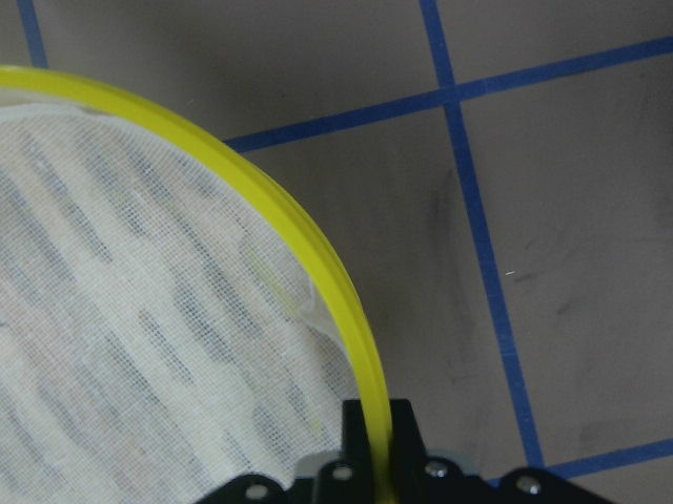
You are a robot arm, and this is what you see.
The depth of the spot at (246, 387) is 6.5 inches.
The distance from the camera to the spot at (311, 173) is 11.6 inches.
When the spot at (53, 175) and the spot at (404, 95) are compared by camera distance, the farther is the spot at (404, 95).
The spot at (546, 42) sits 11.5 inches from the camera.
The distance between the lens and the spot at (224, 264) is 6.2 inches.
